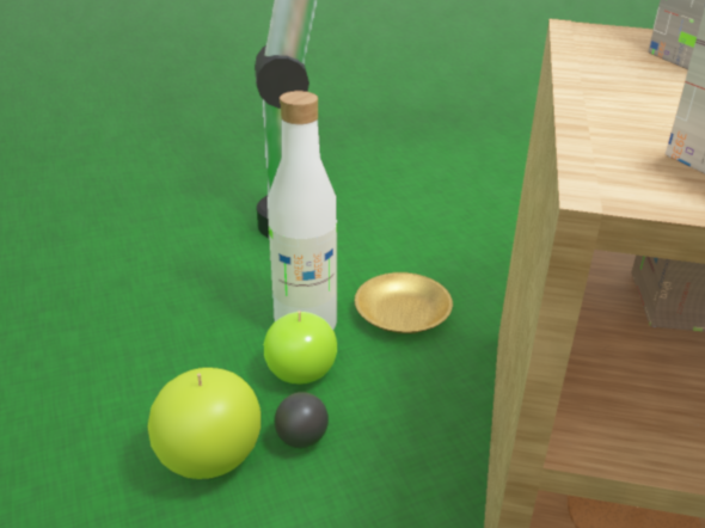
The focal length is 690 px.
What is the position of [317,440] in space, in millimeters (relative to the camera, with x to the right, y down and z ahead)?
(-27, 136, 543)

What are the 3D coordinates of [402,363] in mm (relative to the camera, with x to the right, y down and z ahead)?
(46, 92, 640)

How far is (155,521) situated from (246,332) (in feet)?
0.69

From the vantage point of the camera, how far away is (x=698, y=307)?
41.8cm

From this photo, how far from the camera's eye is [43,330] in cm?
67.8

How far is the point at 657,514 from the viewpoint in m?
0.48

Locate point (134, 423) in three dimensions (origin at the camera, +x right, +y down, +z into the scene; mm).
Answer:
(-176, 129, 580)

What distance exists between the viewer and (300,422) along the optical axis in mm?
532

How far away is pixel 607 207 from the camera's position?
10.38 inches

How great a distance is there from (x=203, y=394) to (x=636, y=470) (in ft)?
0.97

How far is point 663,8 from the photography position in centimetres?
41.9

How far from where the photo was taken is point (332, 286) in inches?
25.61

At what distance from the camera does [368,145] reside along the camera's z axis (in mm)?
1047

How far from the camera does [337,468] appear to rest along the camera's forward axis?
54.1cm
